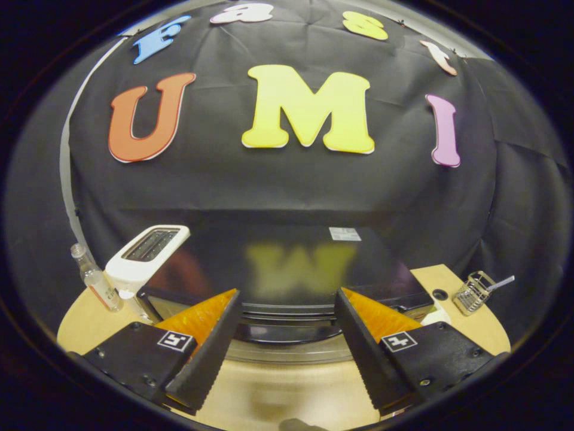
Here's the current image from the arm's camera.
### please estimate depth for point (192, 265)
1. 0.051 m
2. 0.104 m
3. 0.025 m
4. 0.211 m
4.

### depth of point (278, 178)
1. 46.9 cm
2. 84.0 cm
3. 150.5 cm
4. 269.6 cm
1.

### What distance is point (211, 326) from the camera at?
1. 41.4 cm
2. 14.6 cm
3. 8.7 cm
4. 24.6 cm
3.

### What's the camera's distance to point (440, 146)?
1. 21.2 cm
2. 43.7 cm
2.

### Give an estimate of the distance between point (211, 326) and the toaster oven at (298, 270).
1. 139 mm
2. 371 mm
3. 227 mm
1.

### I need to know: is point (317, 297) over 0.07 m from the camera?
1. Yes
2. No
1.

